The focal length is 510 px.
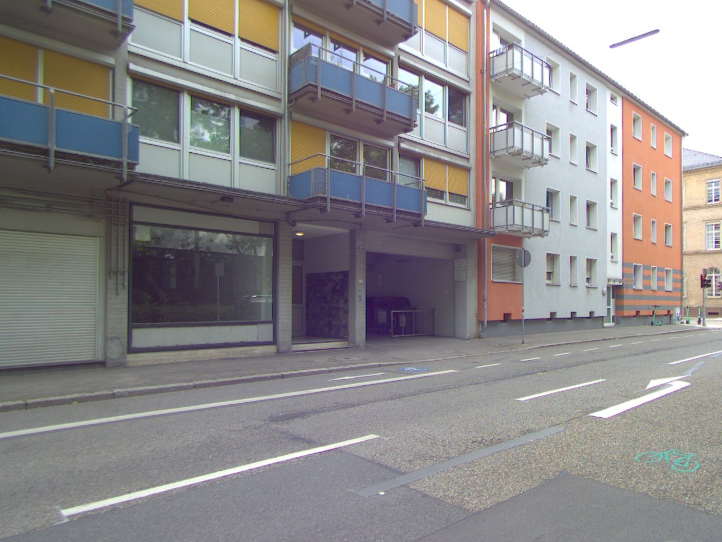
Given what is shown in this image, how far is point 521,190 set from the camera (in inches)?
817

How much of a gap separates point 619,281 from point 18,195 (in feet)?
87.9

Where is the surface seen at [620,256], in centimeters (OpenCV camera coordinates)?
(1421, -74, 2714)

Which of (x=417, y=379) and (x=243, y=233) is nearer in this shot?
(x=417, y=379)

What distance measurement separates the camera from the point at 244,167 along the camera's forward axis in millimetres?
12875

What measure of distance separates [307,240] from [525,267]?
31.4 ft

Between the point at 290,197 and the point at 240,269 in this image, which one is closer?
the point at 290,197

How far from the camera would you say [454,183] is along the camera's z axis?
18.3 meters

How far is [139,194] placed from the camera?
36.3 ft

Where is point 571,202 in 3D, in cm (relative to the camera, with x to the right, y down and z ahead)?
(999, -312, 2373)

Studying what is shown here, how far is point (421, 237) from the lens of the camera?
1767 centimetres

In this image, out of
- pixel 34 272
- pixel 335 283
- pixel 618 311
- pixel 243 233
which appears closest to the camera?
pixel 34 272

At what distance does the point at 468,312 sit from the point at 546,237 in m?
6.14

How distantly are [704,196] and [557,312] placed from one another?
44.0 m

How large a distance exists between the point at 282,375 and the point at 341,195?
478cm

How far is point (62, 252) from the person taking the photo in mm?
10221

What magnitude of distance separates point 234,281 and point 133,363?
4.41 m

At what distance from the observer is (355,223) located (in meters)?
15.0

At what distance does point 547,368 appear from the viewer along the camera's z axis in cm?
1057

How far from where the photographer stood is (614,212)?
2684cm

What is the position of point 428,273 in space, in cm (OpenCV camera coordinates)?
(267, 12, 1981)

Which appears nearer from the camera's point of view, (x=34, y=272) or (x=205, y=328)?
(x=34, y=272)

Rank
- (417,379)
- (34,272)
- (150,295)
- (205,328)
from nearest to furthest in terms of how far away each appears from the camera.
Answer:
(417,379)
(34,272)
(205,328)
(150,295)
